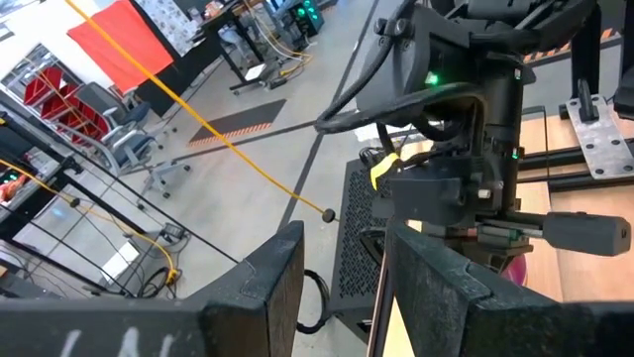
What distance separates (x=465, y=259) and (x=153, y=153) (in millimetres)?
4903

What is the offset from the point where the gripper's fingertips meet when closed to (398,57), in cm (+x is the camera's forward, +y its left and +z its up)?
(9.7, -4.1, 10.0)

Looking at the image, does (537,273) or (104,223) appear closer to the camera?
(537,273)

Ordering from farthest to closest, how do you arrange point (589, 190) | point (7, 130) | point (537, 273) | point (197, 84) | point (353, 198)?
point (197, 84), point (7, 130), point (353, 198), point (589, 190), point (537, 273)

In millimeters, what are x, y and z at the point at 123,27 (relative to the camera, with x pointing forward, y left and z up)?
(4640, 2871, 2258)

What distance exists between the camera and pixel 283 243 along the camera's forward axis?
3.34 inches

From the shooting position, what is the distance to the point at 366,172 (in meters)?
1.16

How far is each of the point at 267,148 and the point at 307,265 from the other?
56.34 inches

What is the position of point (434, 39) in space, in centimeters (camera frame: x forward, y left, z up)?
(20.7, -7.4, 9.2)

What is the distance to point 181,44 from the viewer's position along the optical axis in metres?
4.95

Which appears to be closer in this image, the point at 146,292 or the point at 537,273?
the point at 537,273

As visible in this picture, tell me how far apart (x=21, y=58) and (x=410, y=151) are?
18.143 feet

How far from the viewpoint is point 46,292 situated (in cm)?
187.1

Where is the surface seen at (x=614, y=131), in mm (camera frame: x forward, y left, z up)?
(487, -453, 77)

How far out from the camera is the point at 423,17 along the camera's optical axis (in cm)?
20.0

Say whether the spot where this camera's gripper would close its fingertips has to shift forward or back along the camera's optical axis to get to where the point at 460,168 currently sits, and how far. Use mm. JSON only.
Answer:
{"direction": "forward", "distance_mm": 97}

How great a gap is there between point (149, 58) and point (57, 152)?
3.60m

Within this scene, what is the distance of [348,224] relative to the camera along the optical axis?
3.392ft

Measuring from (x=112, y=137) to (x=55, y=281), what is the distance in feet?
4.70

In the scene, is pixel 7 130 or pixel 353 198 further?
pixel 7 130

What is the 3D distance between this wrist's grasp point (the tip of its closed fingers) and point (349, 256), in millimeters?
868

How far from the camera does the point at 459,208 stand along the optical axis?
0.683ft

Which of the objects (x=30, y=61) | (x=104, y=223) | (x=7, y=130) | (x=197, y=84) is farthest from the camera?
(x=197, y=84)

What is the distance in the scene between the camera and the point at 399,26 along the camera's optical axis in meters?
0.20

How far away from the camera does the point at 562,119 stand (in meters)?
0.57

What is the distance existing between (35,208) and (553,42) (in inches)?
101.50

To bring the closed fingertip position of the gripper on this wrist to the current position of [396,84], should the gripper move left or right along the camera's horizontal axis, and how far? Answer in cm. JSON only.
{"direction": "right", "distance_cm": 3.9}
